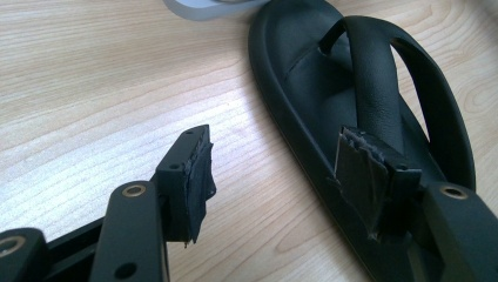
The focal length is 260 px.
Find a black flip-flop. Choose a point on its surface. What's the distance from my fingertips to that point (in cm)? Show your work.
Where the fingertips would meet: at (271, 145), depth ~ 11.2 cm
Black flip-flop: at (321, 55), depth ~ 20.6 cm
Forward = object depth - fingertip depth = 20.6 - 11.2 = 9.4 cm
Right of the fingertips ~ 4.8 cm
Down from the fingertips ~ -7.1 cm
Straight-line distance = sqrt(forward**2 + right**2 + down**2) = sqrt(9.4**2 + 4.8**2 + (-7.1)**2) = 12.7 cm
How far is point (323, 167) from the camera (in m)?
0.159
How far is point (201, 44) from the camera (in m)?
0.190
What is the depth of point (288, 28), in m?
0.200
